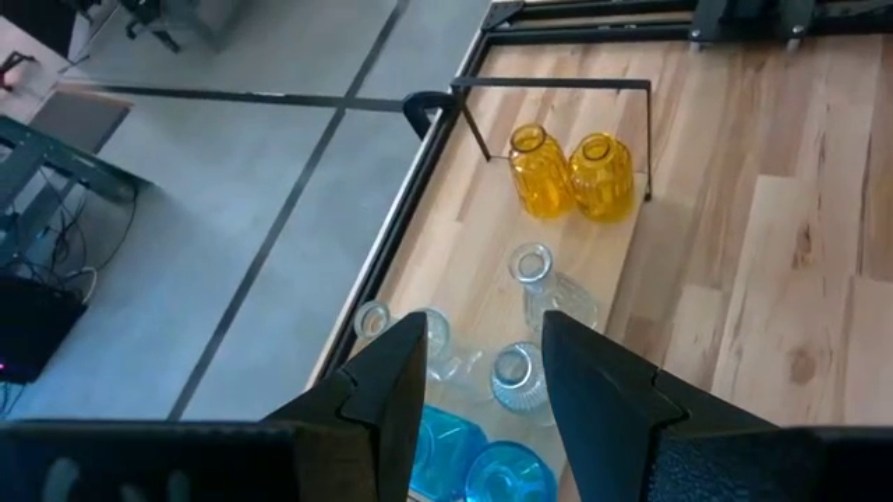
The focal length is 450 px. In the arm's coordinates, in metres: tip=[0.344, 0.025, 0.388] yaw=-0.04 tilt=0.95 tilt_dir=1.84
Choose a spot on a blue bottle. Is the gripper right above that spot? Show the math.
Blue bottle: pixel (451, 444)
Where the gripper would land: (624, 472)
Offset right in the picture ~ -0.118 m
Offset up in the picture ~ 0.013 m
Picture right, in the arm's axes = (cos(yaw), sin(yaw)) = (cos(-0.04), sin(-0.04)) = (0.999, -0.040)
Picture up, in the arm's axes = (-sin(yaw), cos(yaw)) = (0.040, 0.999)
Move = offset right * picture right + offset up * picture up = -0.118 * (0.999, -0.040) + 0.013 * (0.040, 0.999) = (-0.117, 0.018) m
Target = tip + move = (0.344, 0.025) + (-0.117, 0.018) = (0.227, 0.043) m
Distance to move = sqrt((-0.117)**2 + 0.018**2) = 0.118 m
Lined up (within 0.02 m)? 0.118 >= 0.02, so no
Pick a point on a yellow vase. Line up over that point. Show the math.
Yellow vase: pixel (600, 159)
Where the gripper would land: (624, 472)
Offset right in the picture ~ 0.037 m (as if seen from straight overhead; perspective puts the point's pixel left of the landing spot)
Offset up in the picture ~ 0.249 m
Picture right, in the arm's axes = (cos(yaw), sin(yaw)) = (cos(-0.04), sin(-0.04)) = (0.999, -0.040)
Picture up, in the arm's axes = (-sin(yaw), cos(yaw)) = (0.040, 0.999)
Move = offset right * picture right + offset up * picture up = 0.037 * (0.999, -0.040) + 0.249 * (0.040, 0.999) = (0.047, 0.247) m
Target = tip + move = (0.344, 0.025) + (0.047, 0.247) = (0.391, 0.272) m
Distance to move = sqrt(0.047**2 + 0.247**2) = 0.251 m
Lined up to begin with (within 0.02 m)? 0.251 >= 0.02, so no
